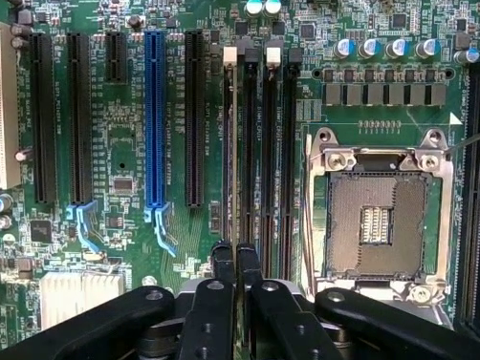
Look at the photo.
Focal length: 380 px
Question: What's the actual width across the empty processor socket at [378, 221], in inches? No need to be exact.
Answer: About 2 in.

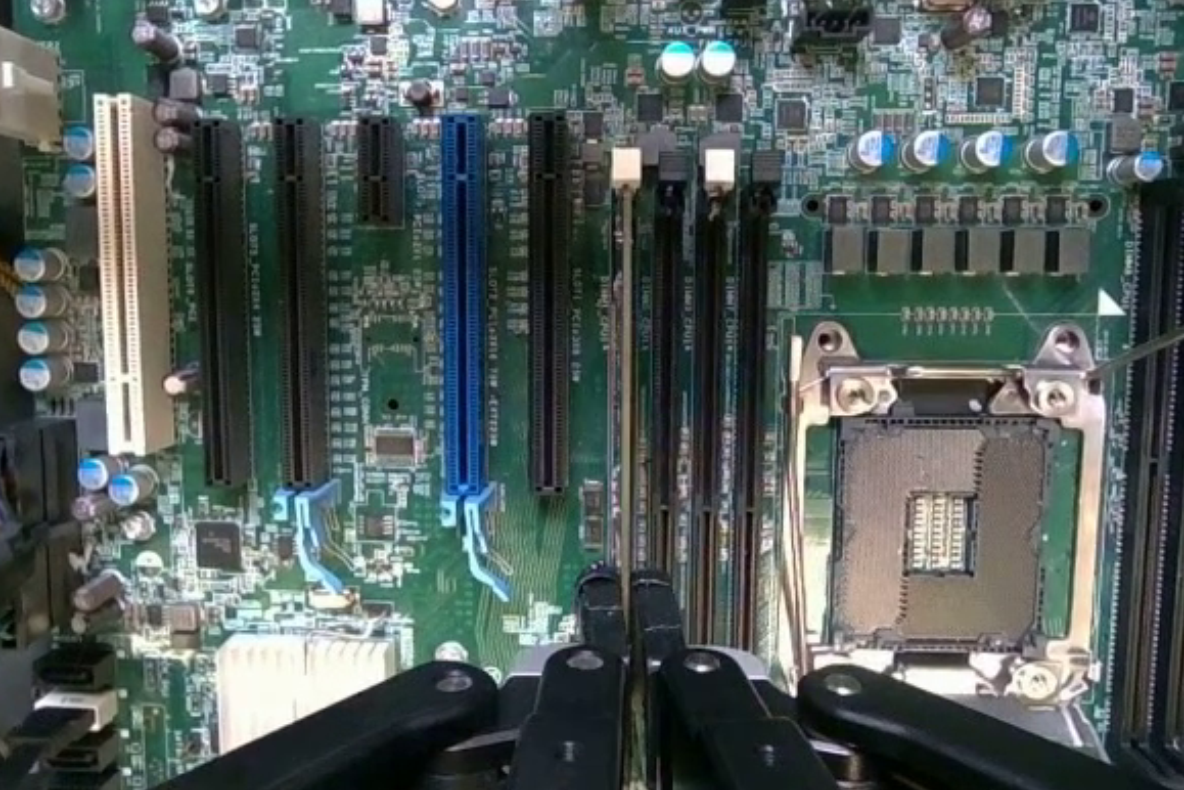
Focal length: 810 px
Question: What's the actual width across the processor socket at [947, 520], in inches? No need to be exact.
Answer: About 2 in.

